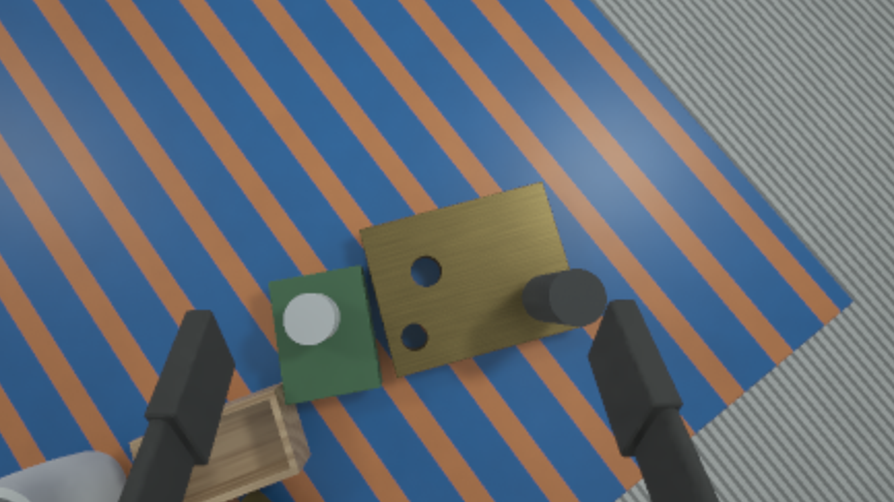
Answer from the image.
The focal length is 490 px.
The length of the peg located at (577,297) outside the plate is 55 millimeters.
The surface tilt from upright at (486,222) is 90 degrees.
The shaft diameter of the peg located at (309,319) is 27 millimeters.
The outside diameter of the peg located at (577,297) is 28 millimeters.
